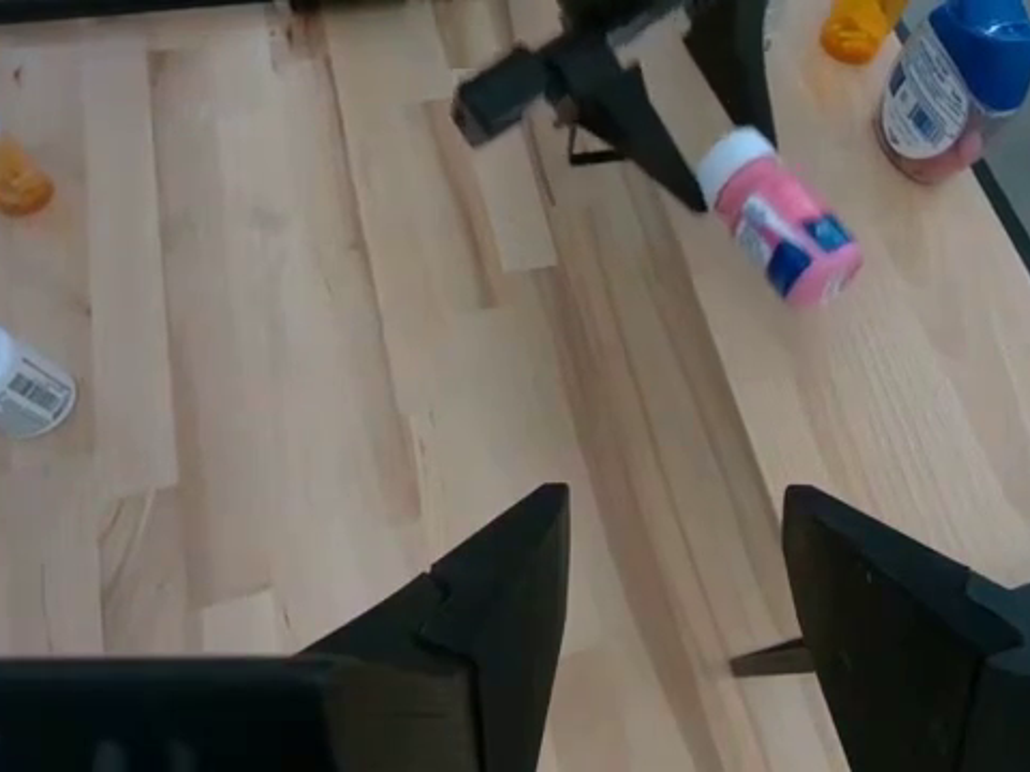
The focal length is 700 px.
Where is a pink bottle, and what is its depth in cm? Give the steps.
Position in the image: (792, 236)
Edge pixels: (714, 144), (838, 292)
Apparent size = sqrt((838 - 714)^2 + (292 - 144)^2) = 193 px
Actual size ≈ 8.5 cm
Depth = focal length * actual size / apparent size = 700 * 8.5 / 193 = 30.8 cm
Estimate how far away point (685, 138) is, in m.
0.40
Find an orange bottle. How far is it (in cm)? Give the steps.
Position in the image: (861, 43)
Edge pixels: (822, 32), (891, 32)
Apparent size = 891 - 822 = 69 px
Actual size ≈ 4.1 cm
Depth = focal length * actual size / apparent size = 700 * 4.1 / 69 = 41.6 cm
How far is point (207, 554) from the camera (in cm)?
41.8
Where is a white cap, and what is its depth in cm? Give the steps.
Position in the image: (741, 146)
Edge pixels: (700, 186), (761, 135)
Apparent size = sqrt((761 - 700)^2 + (186 - 135)^2) = 80 px
Actual size ≈ 3.4 cm
Depth = focal length * actual size / apparent size = 700 * 3.4 / 80 = 29.8 cm
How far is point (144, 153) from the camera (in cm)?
51.6
